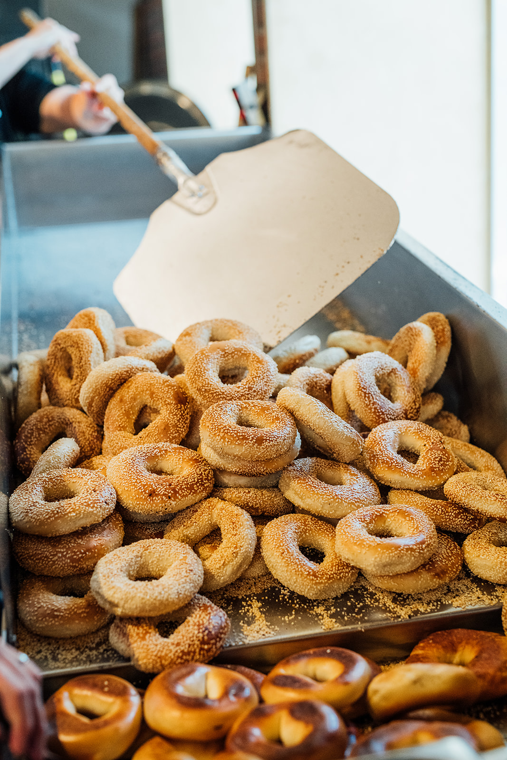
Before I go further, how long is the sesame seed bagel at (176, 645)?
=> roughly 4.5 inches
Estimate the distance between the camera and the bagel with glossy crust at (197, 701).
=> roughly 26.5 inches
distance from the sesame seed bagel at (176, 645) to the bagel with glossy crust at (197, 701)?
=> roughly 3.2 inches
How far back from the lens is the sesame seed bagel at (176, 645)?
=> roughly 29.4 inches
What is the real-world size of the bagel with glossy crust at (197, 701) at its longest?
=> roughly 3.8 inches
